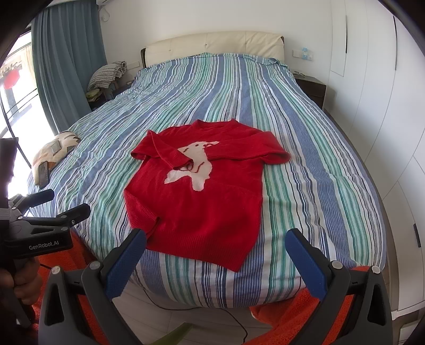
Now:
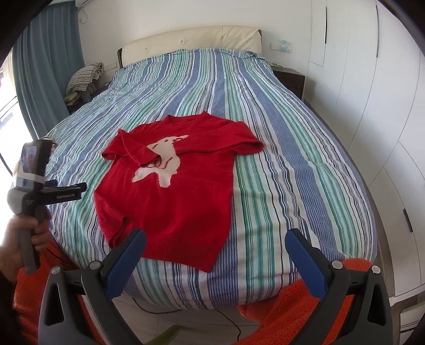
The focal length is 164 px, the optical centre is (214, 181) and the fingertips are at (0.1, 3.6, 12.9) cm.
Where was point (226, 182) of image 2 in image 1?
[256, 190]
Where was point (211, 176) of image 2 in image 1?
[242, 183]
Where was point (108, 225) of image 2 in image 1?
[139, 223]
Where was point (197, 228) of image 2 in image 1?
[229, 231]
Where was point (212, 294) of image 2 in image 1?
[236, 293]
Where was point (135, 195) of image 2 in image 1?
[168, 197]
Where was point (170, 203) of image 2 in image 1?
[203, 206]
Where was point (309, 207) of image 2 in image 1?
[328, 217]
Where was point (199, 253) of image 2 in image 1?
[229, 254]
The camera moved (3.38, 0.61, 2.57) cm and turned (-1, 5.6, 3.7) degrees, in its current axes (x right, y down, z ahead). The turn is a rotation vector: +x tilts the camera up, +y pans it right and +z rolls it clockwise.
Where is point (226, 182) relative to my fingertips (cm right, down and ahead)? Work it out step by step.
Match in image 1: (256, 190)
Lens distortion: too large to triangulate
Depth ≈ 34.1 cm
Right of the camera = (x - centre x) × depth / focal length = (226 - 214) × 34.1 / 164 = 2.5 cm
Down from the camera = (y - centre y) × depth / focal length = (182 - 181) × 34.1 / 164 = 0.2 cm
Offset = (right, down, depth) - fingertips = (2.5, 0.2, 34.1) - (0.1, 3.6, 12.9) = (2.4, -3.4, 21.2) cm
Would the fingertips close on that exact spot? no
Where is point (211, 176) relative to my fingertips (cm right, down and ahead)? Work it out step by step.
Match in image 1: (242, 183)
Lens distortion: small
Corrected for the turn = (242, 183) rotated by (1, -5.6, -3.7) degrees = (226, 179)
Shift in x = 226 - 211 = 15 px
Pixels from centre = 226 - 214 = 12 px
Depth = (focal length × move right - pixels from centre × move ahead) / shift = (164 × 3.38 - 12 × 2.57) / 15 = (554.32 - 30.84) / 15 = 523.48 / 15 = 34.9 cm
Right of the camera = (x - centre x) × depth / focal length = (211 - 214) × 34.9 / 164 = -0.6 cm
Down from the camera = (y - centre y) × depth / focal length = (176 - 181) × 34.9 / 164 = -1.1 cm
Offset = (right, down, depth) - fingertips = (-0.6, -1.1, 34.9) - (0.1, 3.6, 12.9) = (-0.7, -4.7, 22.0) cm
Would the fingertips close on that exact spot? no
